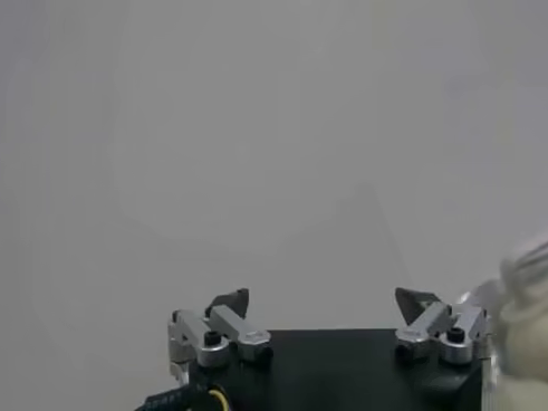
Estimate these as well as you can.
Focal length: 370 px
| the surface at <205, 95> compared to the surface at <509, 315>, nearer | The surface at <509, 315> |
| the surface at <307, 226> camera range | 0.613 m |
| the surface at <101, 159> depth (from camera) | 0.668 m |
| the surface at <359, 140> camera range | 0.615 m |
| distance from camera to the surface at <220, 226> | 0.632 m |
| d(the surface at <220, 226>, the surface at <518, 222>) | 0.496 m |
